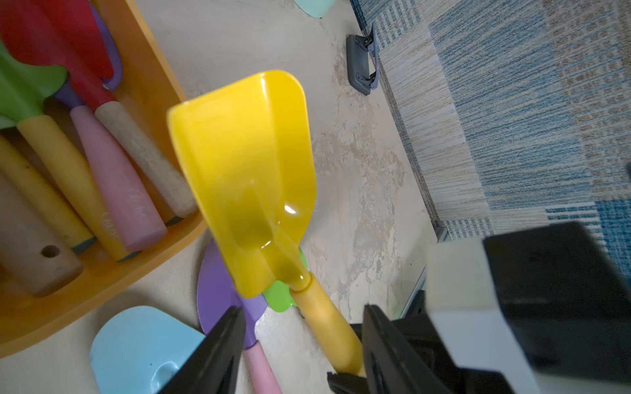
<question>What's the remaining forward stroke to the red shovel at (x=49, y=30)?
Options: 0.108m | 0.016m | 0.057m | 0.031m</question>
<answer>0.108m</answer>
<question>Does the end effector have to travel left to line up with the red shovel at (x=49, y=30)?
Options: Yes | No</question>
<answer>Yes</answer>
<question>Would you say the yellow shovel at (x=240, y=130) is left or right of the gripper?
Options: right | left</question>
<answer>left</answer>
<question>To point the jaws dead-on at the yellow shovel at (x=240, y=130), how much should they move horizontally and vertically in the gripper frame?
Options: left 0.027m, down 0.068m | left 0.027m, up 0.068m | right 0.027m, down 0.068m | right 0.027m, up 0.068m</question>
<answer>left 0.027m, up 0.068m</answer>
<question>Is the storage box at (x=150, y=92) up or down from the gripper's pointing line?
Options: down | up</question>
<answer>up</answer>
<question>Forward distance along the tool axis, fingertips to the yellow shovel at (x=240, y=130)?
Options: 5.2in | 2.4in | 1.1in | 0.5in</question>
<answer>1.1in</answer>
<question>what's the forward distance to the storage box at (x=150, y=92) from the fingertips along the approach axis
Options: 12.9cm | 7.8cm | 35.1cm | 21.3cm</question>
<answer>12.9cm</answer>
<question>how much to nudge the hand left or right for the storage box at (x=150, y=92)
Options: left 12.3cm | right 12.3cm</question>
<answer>left 12.3cm</answer>
